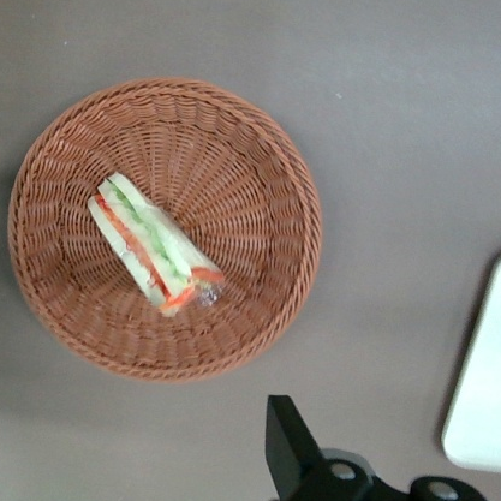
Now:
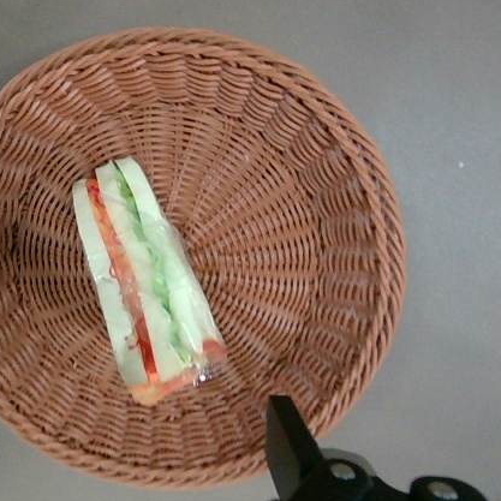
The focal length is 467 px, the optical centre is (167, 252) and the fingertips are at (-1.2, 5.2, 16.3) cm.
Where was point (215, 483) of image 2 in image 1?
[244, 360]
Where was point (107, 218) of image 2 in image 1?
[115, 216]
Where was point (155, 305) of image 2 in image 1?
[158, 258]
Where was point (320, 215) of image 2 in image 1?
[253, 165]
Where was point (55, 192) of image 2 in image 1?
[78, 210]
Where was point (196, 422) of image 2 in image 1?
[222, 328]
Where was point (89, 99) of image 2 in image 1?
[78, 145]
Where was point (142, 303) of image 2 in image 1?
[150, 259]
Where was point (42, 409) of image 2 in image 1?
[119, 351]
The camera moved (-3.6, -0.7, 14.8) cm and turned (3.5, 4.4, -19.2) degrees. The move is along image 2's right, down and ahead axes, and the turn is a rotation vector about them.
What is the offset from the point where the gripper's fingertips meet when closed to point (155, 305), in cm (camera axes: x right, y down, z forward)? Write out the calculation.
Match in image 1: (158, 258)
Lens distortion: small
Without the rotation = (158, 258) rotated by (-3.5, -4.4, 19.2) degrees = (116, 277)
Parallax in x = 116 - 155 = -39 px
Pixels from centre = 116 - 167 = -51 px
Depth = (focal length * move right - pixels from centre * move ahead) / parallax = (467 * (-3.6) - (-51) * 14.8) / (-39) = (-1681.2 - (-754.8)) / (-39) = -926.4 / (-39) = 23.8 cm
Right of the camera = (x - centre x) * depth / focal length = (155 - 167) * 23.8 / 467 = -0.6 cm
Down from the camera = (y - centre y) * depth / focal length = (305 - 252) * 23.8 / 467 = 2.7 cm
Offset = (right, down, depth) - fingertips = (-0.6, 2.7, 23.8) - (-1.2, 5.2, 16.3) = (0.6, -2.5, 7.5) cm
Between the fingers? no
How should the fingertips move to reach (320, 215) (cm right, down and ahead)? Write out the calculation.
Match in image 1: (253, 165)
Lens distortion: small
Without the rotation = (253, 165) rotated by (-3.5, -4.4, 19.2) degrees = (235, 221)
Parallax in x = 235 - 320 = -85 px
Pixels from centre = 235 - 167 = 68 px
Depth = (focal length * move right - pixels from centre * move ahead) / parallax = (467 * (-3.6) - 68 * 14.8) / (-85) = (-1681.2 - 1006.4) / (-85) = -2687.6 / (-85) = 31.6 cm
Right of the camera = (x - centre x) * depth / focal length = (320 - 167) * 31.6 / 467 = 10.4 cm
Down from the camera = (y - centre y) * depth / focal length = (215 - 252) * 31.6 / 467 = -2.5 cm
Offset = (right, down, depth) - fingertips = (10.4, -2.5, 31.6) - (-1.2, 5.2, 16.3) = (11.6, -7.7, 15.3) cm
Between the fingers? no
